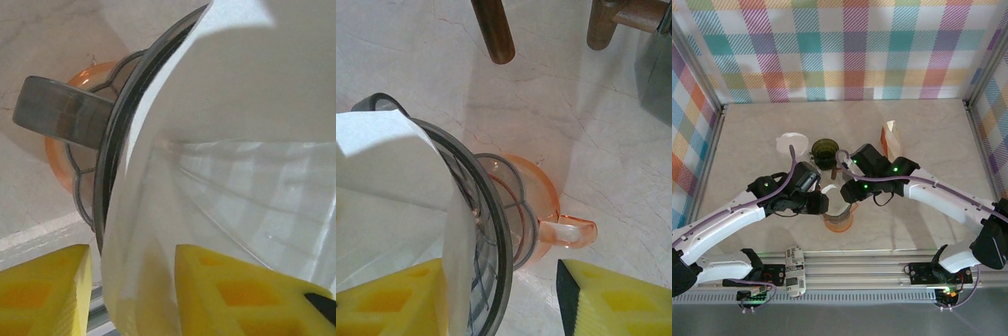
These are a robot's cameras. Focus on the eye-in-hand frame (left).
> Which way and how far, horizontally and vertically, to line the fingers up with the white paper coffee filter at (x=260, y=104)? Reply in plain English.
Lining the jaws up with the white paper coffee filter at (x=260, y=104) requires a translation of 47 millimeters right and 31 millimeters up.
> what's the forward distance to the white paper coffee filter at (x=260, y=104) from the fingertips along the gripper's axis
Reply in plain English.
The along-axis distance from the fingertips to the white paper coffee filter at (x=260, y=104) works out to 45 millimeters.
